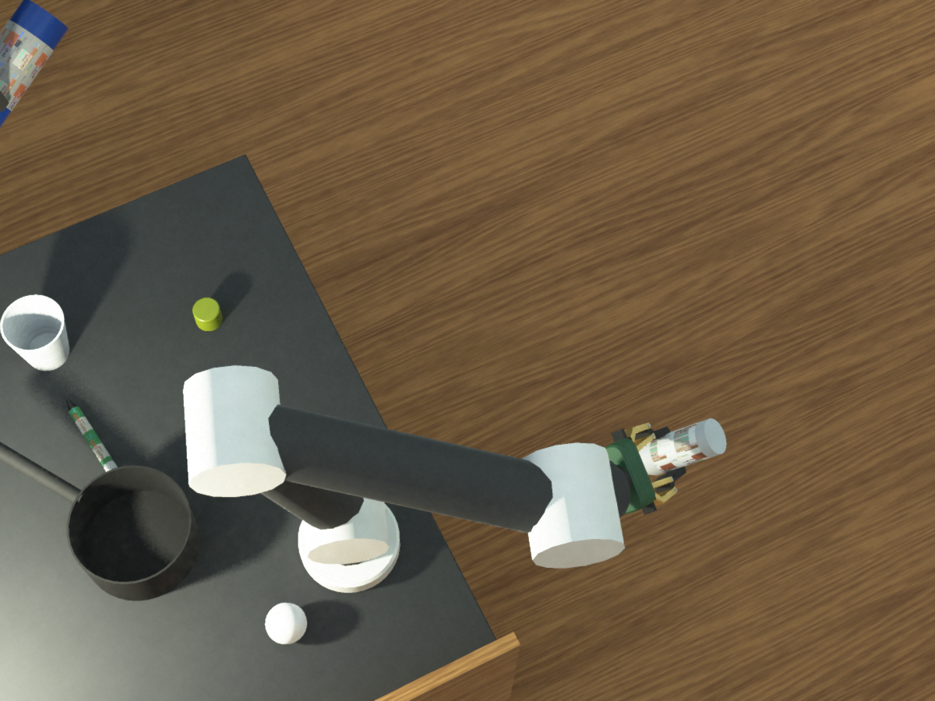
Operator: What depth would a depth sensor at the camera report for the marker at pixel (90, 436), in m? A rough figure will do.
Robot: 2.3 m
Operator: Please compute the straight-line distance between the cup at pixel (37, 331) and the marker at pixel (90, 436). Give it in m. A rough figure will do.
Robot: 0.2 m
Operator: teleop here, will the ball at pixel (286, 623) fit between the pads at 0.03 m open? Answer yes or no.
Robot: No
